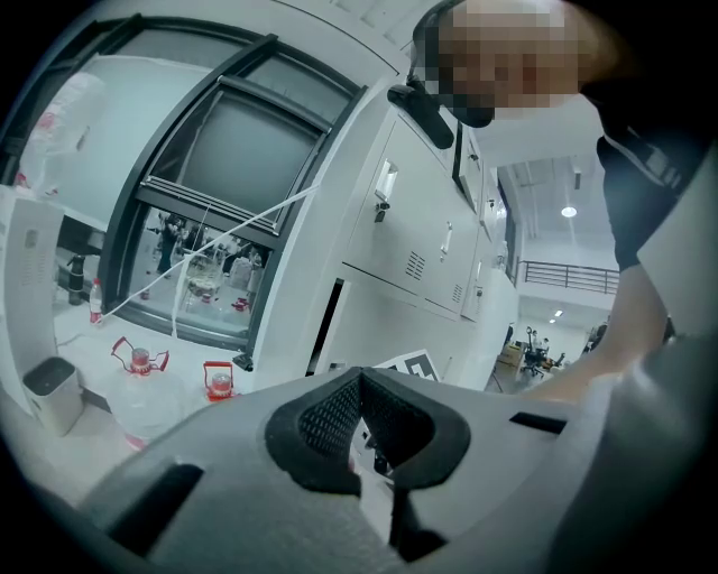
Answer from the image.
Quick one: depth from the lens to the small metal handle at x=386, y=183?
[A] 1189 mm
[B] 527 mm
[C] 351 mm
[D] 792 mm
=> [C] 351 mm
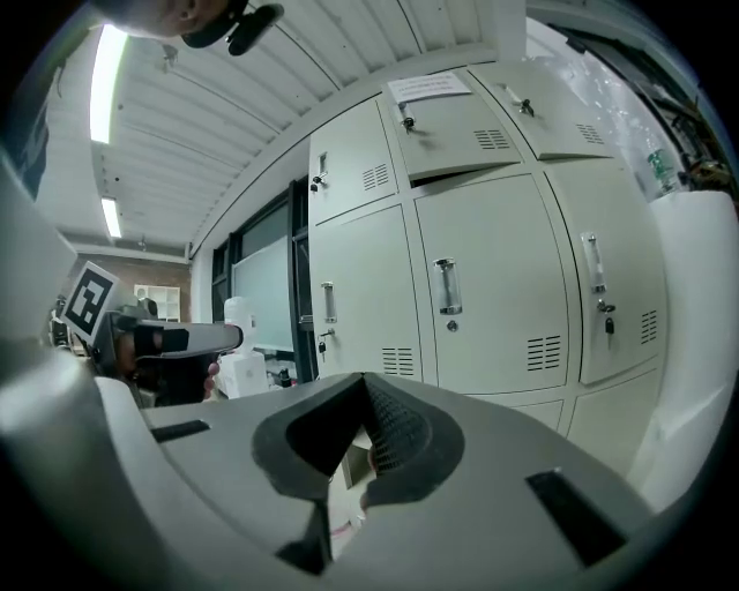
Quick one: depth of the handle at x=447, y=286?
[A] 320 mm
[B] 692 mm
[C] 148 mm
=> [A] 320 mm
